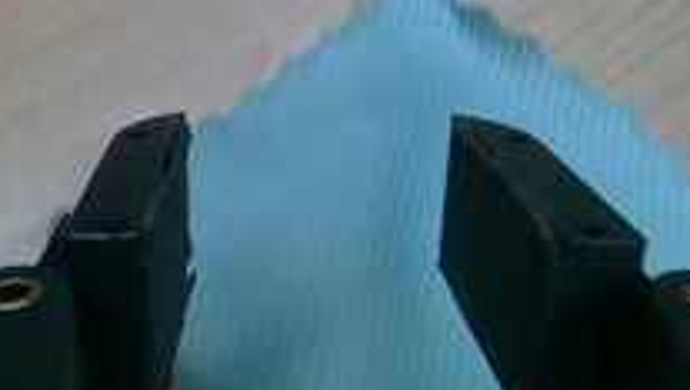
What depth would a depth sensor at the camera report for the surface at 688,278?
Answer:
The surface at 688,278 sits about 0.079 metres away.
What depth would a depth sensor at the camera report for the cloth located at 341,301?
Answer:
The cloth located at 341,301 sits about 0.155 metres away.
What depth would a depth sensor at the camera report for the surface at 261,215?
Answer:
The surface at 261,215 sits about 0.160 metres away.
What depth would a depth sensor at the camera report for the surface at 245,378?
Answer:
The surface at 245,378 sits about 0.145 metres away.
What depth would a depth sensor at the camera report for the surface at 591,285?
Answer:
The surface at 591,285 sits about 0.079 metres away.
What depth would a depth sensor at the camera report for the surface at 605,168?
Answer:
The surface at 605,168 sits about 0.182 metres away.
Ranking the surface at 565,365 and the surface at 181,81 by distance from the camera, which comes out farther?
Answer:
That would be the surface at 181,81.
Give me the direct distance from the surface at 605,168 to the surface at 181,81.
Answer:
approx 0.104 metres
